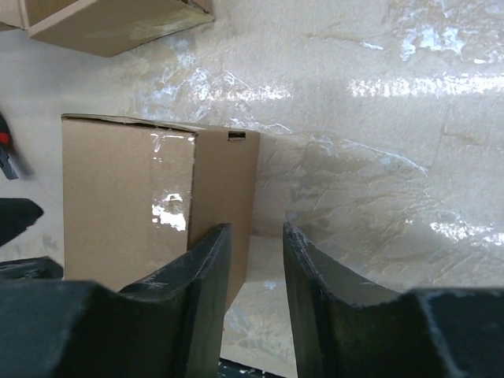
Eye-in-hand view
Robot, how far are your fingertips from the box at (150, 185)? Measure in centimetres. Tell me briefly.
Right now, the box at (150, 185) is 5.3 centimetres from the gripper tips.

